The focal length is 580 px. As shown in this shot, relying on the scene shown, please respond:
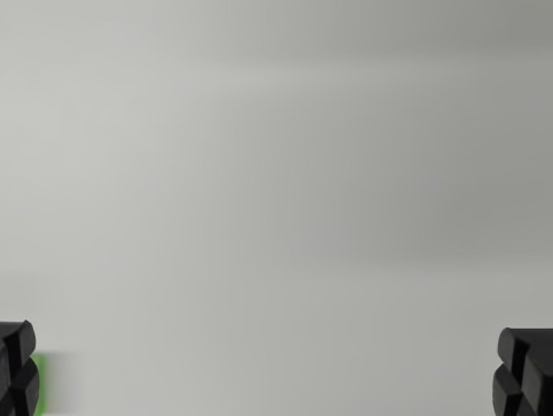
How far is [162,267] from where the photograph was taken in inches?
17.73

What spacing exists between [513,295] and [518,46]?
191 millimetres

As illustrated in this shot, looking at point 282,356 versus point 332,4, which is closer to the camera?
point 332,4

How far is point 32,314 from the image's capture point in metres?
0.459

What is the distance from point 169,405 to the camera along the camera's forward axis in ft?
1.582

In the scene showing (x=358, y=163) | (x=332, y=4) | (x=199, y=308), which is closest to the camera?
(x=332, y=4)

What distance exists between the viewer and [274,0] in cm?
39.9

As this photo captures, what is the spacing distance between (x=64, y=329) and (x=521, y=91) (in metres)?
0.390

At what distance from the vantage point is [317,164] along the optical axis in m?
0.431

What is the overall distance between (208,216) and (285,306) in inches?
3.70

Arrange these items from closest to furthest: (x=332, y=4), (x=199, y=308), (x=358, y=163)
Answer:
(x=332, y=4), (x=358, y=163), (x=199, y=308)

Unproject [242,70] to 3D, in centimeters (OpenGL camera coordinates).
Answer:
(-2.4, 9.8, -41.1)

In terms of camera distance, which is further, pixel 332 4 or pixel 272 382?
pixel 272 382

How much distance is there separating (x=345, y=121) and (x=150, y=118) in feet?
0.465

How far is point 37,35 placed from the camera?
1.322 feet

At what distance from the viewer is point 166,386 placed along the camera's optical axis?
47.8cm

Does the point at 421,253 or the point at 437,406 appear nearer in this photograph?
the point at 421,253

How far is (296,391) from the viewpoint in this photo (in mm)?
481

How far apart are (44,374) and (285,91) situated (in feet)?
0.965

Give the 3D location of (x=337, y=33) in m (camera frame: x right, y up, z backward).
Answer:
(0.043, 0.123, -0.406)

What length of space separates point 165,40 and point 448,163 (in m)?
0.224

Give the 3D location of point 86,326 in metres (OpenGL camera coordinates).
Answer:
(-0.149, -0.093, -0.463)

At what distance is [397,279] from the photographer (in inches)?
17.97
